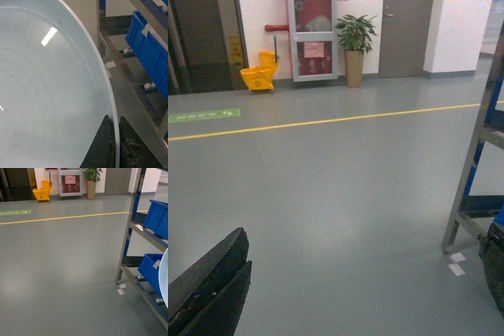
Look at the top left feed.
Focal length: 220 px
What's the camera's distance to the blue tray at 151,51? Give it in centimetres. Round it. 92 centimetres
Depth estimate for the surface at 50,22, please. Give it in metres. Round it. 0.12 metres
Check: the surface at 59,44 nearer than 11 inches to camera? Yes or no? Yes
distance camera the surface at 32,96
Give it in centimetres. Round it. 13 centimetres
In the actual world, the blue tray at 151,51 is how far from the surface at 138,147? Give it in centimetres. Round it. 90 centimetres
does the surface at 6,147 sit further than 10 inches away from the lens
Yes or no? No
